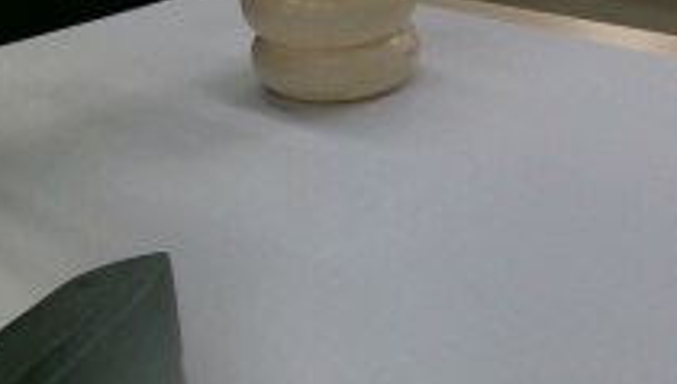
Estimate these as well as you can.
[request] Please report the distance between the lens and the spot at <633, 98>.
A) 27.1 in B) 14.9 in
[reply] B
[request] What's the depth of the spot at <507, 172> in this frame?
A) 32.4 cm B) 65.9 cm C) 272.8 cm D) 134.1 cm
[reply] A
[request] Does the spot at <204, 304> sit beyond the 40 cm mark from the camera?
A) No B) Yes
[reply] A
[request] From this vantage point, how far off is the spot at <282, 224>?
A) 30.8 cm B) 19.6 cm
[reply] A
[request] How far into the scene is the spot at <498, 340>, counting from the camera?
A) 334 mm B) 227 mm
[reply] B
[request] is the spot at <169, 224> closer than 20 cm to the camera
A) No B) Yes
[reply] A
